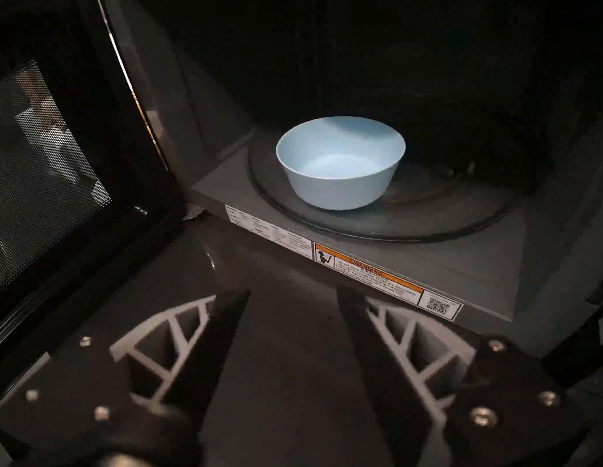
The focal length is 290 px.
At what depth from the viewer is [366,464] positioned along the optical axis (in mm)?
177

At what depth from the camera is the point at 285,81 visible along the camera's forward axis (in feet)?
1.378

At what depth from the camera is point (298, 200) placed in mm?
292

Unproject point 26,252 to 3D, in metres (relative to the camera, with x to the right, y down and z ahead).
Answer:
(-0.249, 0.021, 0.213)

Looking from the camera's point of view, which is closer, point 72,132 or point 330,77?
point 72,132

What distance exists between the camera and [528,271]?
0.196 metres

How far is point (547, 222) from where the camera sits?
18.7cm

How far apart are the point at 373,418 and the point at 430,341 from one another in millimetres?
157

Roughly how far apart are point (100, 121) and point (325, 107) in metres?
0.317

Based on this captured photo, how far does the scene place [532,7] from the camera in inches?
10.59

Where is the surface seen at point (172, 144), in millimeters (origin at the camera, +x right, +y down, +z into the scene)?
(-142, -97, 294)

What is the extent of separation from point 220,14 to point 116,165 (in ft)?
0.670

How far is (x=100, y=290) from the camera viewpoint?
0.276 m

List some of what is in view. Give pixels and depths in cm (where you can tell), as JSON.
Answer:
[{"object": "round glass turntable", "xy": [445, 225]}, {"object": "bowl", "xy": [342, 160], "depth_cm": 30.2}]

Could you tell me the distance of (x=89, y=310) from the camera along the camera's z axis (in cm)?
27.6

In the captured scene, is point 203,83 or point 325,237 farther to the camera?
point 203,83

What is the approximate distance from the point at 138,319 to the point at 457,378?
0.943ft

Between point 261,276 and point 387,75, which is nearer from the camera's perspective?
point 261,276
